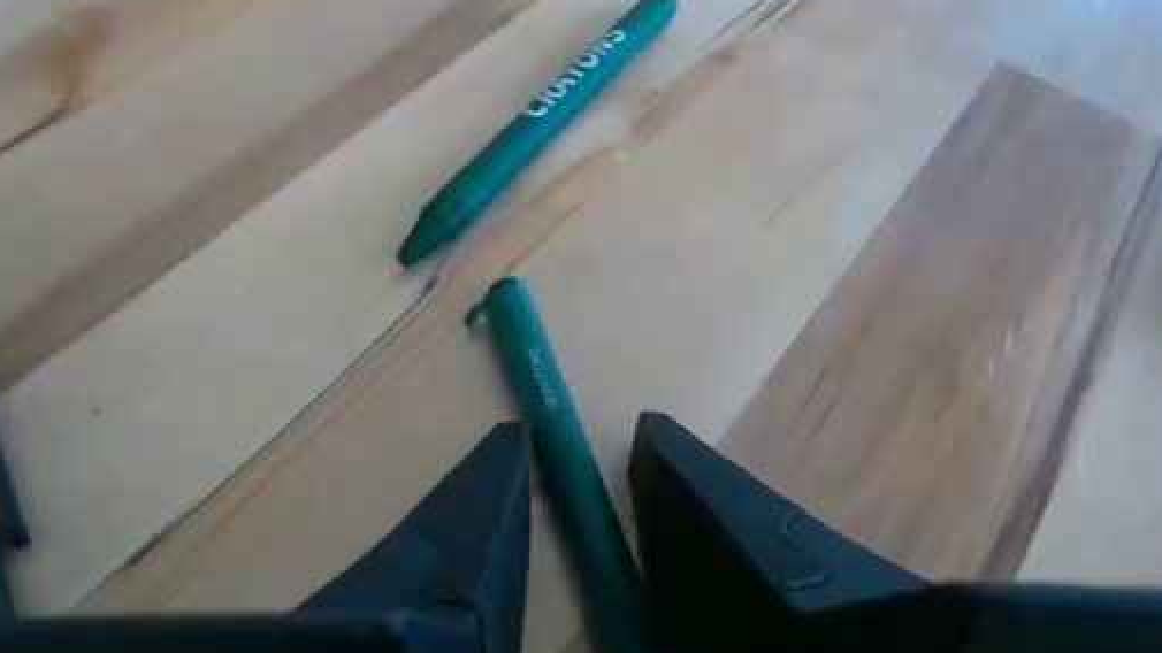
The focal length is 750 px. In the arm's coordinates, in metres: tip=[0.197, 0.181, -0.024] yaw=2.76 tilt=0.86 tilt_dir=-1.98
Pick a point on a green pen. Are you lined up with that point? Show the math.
Green pen: pixel (560, 461)
Where the gripper would land if lowered vertically: (578, 450)
Error right in the picture ≈ -0.004 m
Error up in the picture ≈ -0.006 m
Picture right, in the arm's axes = (cos(yaw), sin(yaw)) = (cos(2.76), sin(2.76)) = (-0.928, 0.372)
Picture up, in the arm's axes = (-sin(yaw), cos(yaw)) = (-0.372, -0.928)
Move = error right · picture right + error up · picture up = -0.004 · (-0.928, 0.372) + (-0.006) · (-0.372, -0.928) = (0.006, 0.004) m
New position = tip + move = (0.197, 0.181) + (0.006, 0.004) = (0.203, 0.185) m
Distance to move = √(0.006² + 0.004²) = 0.007 m
Lined up (within 0.02 m)? 0.007 < 0.02, so yes
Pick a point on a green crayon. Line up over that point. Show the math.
Green crayon: pixel (539, 120)
Where the gripper would land if lowered vertically: (578, 450)
Error right in the picture ≈ -0.006 m
Error up in the picture ≈ 0.049 m
Picture right, in the arm's axes = (cos(yaw), sin(yaw)) = (cos(2.76), sin(2.76)) = (-0.928, 0.372)
Picture up, in the arm's axes = (-sin(yaw), cos(yaw)) = (-0.372, -0.928)
Move = error right · picture right + error up · picture up = -0.006 · (-0.928, 0.372) + 0.049 · (-0.372, -0.928) = (-0.013, -0.048) m
New position = tip + move = (0.197, 0.181) + (-0.013, -0.048) = (0.184, 0.133) m
Distance to move = √((-0.013)² + (-0.048)²) = 0.050 m
Already lined up (within 0.02 m)? 0.050 ≥ 0.02, so no
